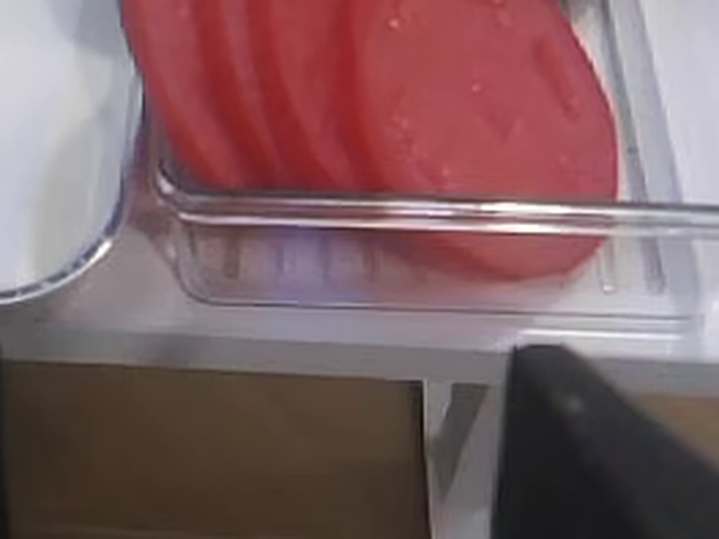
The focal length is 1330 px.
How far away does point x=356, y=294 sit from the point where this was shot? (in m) 0.299 m.
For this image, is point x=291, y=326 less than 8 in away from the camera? Nope.
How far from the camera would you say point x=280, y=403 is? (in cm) 122.5 cm.
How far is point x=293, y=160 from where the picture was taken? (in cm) 26.9 cm.
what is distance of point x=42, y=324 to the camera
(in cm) 28.6 cm.
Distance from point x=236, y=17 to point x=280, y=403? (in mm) 977 mm.
